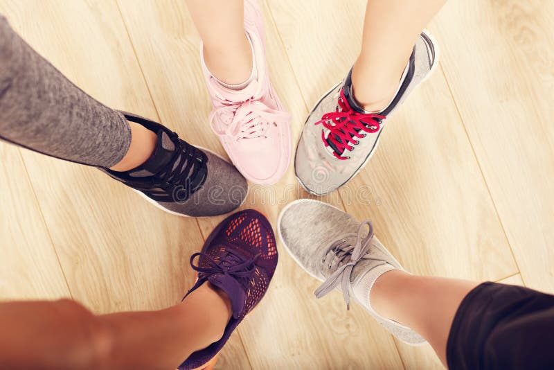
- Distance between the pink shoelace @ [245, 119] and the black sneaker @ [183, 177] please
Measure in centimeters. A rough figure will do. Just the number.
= 11
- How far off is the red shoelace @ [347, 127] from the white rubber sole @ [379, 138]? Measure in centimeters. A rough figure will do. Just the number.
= 8
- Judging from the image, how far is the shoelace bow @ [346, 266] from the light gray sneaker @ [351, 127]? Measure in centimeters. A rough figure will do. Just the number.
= 17
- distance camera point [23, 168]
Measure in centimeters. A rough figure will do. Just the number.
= 55
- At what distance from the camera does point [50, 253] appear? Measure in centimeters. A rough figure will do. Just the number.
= 55
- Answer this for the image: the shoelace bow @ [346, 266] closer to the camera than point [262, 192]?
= Yes
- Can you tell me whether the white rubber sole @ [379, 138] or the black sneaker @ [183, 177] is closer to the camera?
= black sneaker
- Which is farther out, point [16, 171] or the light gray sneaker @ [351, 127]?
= point [16, 171]
